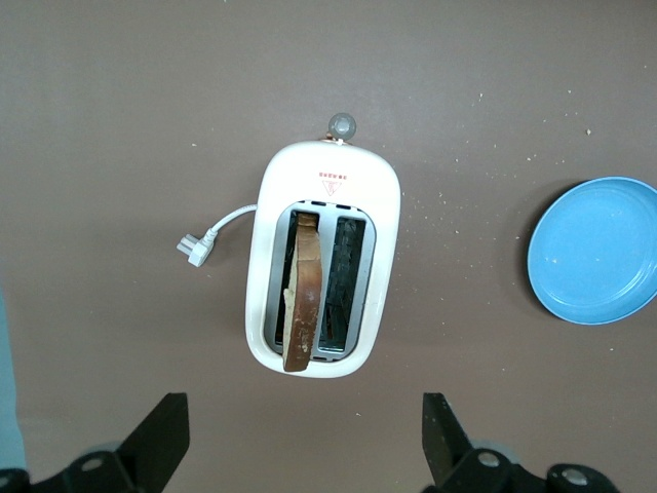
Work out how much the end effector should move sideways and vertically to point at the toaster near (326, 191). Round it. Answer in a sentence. Go 1 centimeter right and 10 centimeters up.
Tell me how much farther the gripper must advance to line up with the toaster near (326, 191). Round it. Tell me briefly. Estimated 19 centimeters.
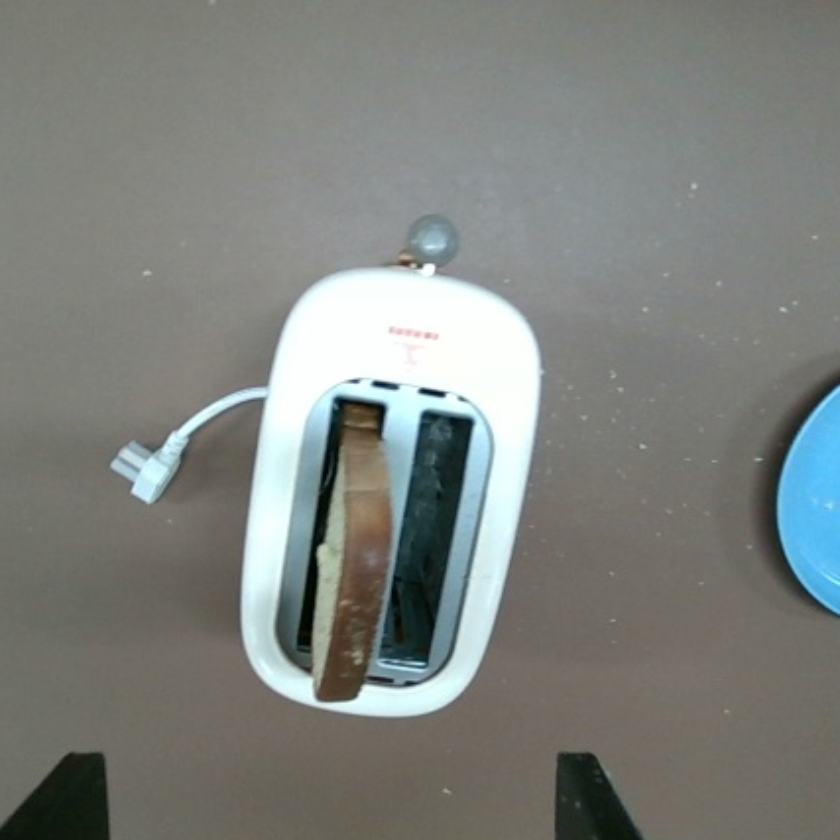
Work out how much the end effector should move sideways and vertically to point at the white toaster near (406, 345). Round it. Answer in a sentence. Go 2 centimeters right and 11 centimeters up.
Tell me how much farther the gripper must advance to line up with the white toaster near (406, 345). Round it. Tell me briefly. Estimated 19 centimeters.
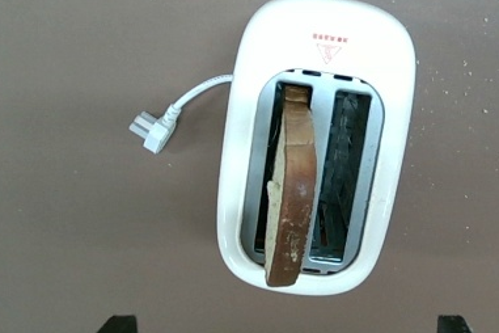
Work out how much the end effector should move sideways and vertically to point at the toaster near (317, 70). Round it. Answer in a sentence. Go 1 centimeter right and 9 centimeters up.
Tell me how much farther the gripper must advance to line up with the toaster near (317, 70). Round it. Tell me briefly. Estimated 19 centimeters.
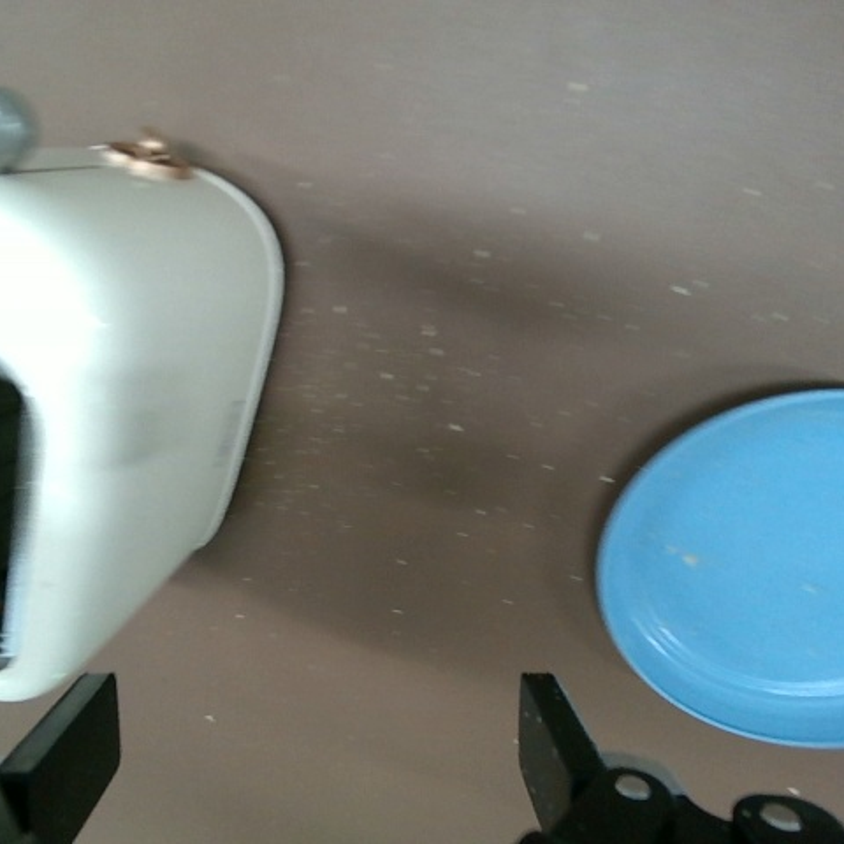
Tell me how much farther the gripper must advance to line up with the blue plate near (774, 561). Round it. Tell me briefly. Estimated 18 centimeters.
